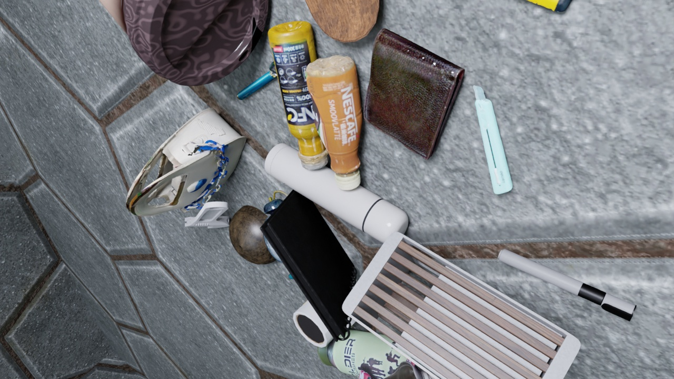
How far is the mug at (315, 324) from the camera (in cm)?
81.2
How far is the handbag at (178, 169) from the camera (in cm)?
78.3
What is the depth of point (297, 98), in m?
0.59
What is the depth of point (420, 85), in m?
0.51
